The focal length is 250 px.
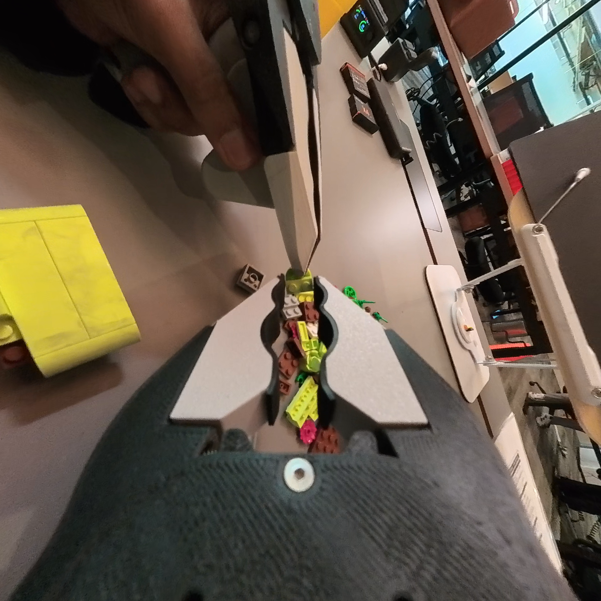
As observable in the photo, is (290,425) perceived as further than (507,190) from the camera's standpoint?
No

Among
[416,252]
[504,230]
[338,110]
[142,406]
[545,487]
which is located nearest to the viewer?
[142,406]

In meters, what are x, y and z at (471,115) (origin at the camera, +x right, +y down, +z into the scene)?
(0.934, -1.009, 1.379)

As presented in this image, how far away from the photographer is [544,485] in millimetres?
3108

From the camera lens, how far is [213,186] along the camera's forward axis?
5.27 inches

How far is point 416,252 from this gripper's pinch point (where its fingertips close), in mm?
330

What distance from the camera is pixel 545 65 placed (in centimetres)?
423.3

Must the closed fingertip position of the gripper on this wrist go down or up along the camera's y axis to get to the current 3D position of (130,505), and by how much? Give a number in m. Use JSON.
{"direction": "down", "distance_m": 0.052}

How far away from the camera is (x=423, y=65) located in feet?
1.714

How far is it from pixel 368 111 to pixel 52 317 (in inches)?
18.85

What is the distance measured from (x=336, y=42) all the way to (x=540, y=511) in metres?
0.928

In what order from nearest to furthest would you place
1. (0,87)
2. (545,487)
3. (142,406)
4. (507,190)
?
(142,406) → (0,87) → (507,190) → (545,487)

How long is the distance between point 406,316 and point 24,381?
34.1 cm

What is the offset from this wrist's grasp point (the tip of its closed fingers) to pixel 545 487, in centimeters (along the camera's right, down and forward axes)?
(302.9, 232.5, 296.2)

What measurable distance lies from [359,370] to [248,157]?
0.105 metres

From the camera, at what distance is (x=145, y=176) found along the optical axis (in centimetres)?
15.4

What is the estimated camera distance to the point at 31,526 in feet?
0.307

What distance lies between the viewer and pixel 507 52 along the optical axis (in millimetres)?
4177

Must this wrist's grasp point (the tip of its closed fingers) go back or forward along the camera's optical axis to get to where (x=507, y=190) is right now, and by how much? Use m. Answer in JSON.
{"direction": "forward", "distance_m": 1.182}

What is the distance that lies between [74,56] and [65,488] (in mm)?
213

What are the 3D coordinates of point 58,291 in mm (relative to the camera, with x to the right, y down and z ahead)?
(-91, -3, 95)

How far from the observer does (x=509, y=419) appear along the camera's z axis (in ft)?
1.667

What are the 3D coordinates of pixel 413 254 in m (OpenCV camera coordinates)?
(0.178, -0.073, 0.399)

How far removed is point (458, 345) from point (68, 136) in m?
0.508

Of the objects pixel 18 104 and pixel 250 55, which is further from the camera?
pixel 18 104

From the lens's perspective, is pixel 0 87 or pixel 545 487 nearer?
pixel 0 87

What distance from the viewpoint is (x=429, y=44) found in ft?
5.347
